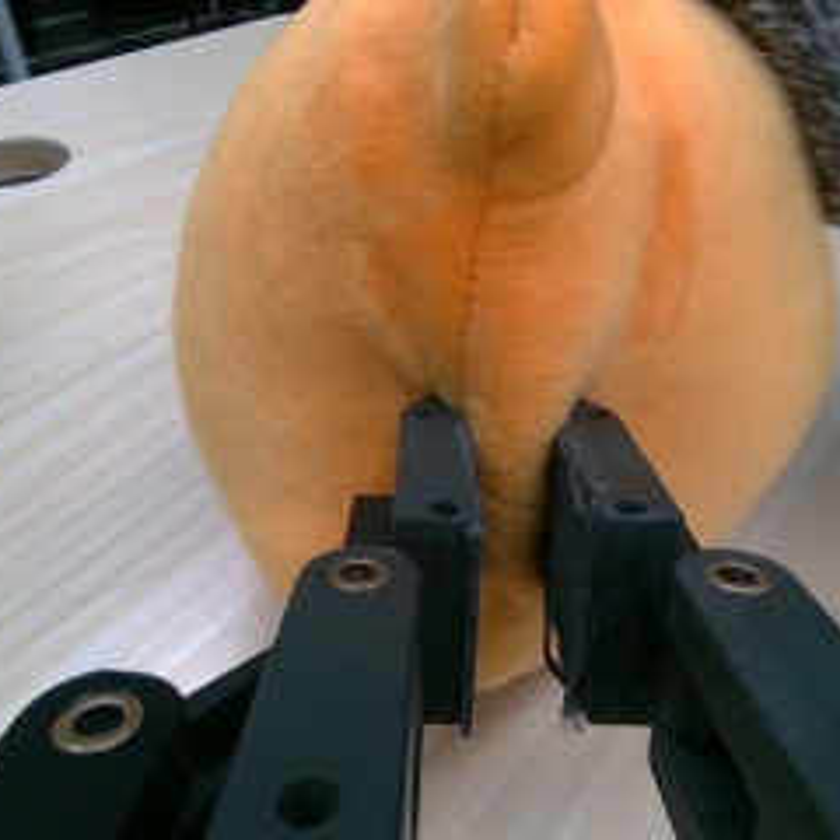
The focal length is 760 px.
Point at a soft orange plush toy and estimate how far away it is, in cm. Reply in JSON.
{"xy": [502, 225], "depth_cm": 10.4}
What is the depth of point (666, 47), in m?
0.115
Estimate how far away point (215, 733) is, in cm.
6.5
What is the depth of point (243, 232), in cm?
10.1
